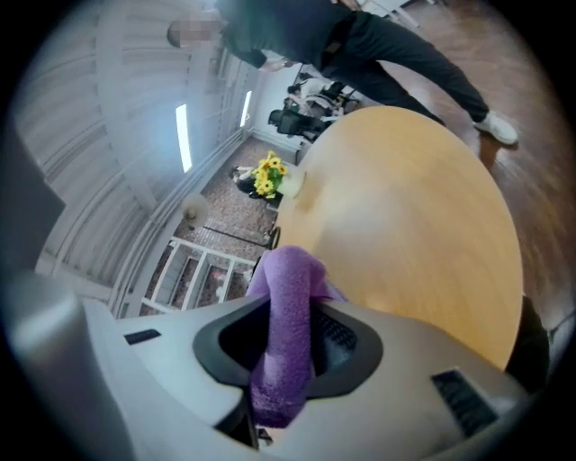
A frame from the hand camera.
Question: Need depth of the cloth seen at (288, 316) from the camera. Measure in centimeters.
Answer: 7.9

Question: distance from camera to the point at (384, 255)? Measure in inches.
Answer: 4.7

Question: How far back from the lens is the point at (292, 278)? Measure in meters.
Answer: 0.092

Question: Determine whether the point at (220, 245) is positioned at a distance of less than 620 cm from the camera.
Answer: yep

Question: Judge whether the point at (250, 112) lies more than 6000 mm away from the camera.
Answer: nope

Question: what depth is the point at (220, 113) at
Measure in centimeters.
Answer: 284.8

